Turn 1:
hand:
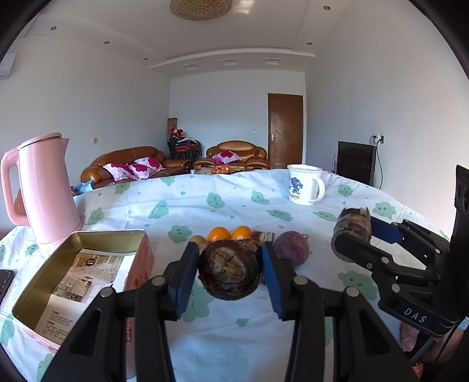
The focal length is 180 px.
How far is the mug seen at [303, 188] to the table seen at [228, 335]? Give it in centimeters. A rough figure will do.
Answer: 39cm
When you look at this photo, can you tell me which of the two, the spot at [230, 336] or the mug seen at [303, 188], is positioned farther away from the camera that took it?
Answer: The mug seen at [303, 188]
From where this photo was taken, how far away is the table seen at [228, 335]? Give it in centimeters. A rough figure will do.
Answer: 13cm
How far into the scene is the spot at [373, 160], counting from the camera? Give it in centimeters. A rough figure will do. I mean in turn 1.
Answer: 111cm
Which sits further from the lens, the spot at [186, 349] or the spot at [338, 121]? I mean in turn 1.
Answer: The spot at [338, 121]
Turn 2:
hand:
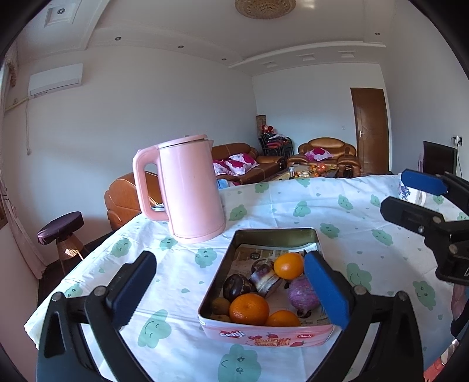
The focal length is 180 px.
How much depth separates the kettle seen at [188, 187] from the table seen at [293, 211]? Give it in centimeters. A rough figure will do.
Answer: 10cm
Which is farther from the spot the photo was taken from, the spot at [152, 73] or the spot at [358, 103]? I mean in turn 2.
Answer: The spot at [358, 103]
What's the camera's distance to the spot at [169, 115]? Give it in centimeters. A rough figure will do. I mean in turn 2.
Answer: 253cm
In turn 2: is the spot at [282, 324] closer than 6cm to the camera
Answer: No
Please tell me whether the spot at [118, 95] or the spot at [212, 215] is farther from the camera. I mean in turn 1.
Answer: The spot at [118, 95]
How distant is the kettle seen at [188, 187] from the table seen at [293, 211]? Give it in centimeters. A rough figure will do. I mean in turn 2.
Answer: 28cm
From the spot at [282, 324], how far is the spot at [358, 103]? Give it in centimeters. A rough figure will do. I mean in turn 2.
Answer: 469cm
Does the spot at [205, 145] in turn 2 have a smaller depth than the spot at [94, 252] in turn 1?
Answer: No
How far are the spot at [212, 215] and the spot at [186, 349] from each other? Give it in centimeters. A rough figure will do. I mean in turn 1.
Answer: 29cm
